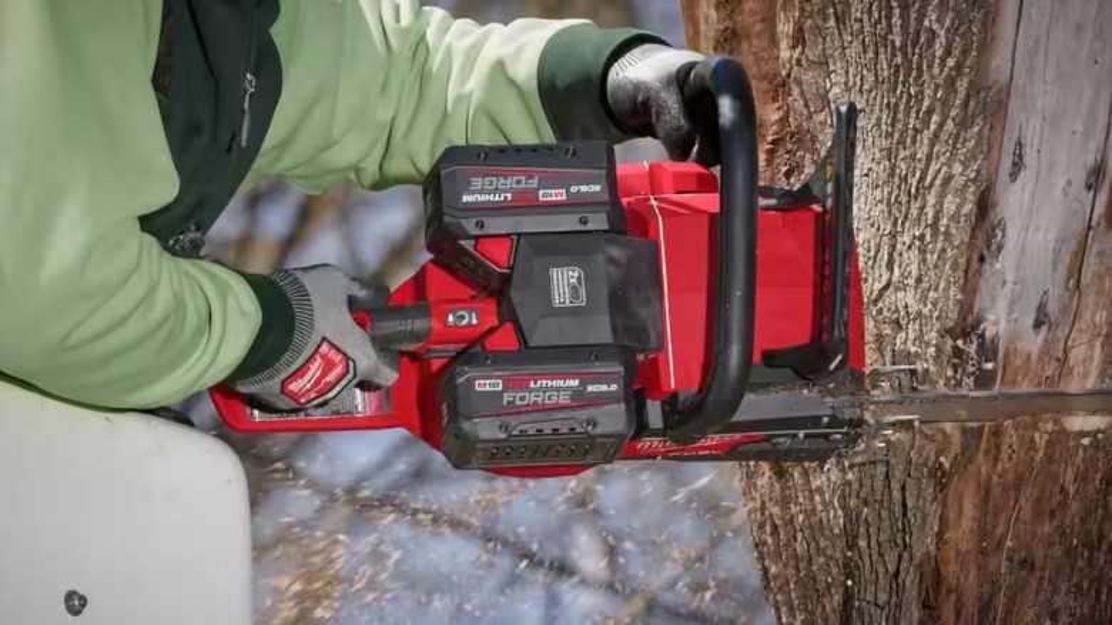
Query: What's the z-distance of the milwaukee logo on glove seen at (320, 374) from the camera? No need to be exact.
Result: around 117cm
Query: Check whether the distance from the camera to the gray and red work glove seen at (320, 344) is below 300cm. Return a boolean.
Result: true
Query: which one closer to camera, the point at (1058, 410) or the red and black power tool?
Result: the red and black power tool
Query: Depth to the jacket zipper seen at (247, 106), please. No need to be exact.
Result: around 120cm
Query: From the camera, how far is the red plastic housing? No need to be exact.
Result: around 118cm
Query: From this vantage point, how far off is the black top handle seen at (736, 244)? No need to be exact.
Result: around 111cm
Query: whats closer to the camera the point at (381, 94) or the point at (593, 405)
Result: the point at (593, 405)
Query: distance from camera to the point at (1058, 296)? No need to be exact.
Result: around 159cm
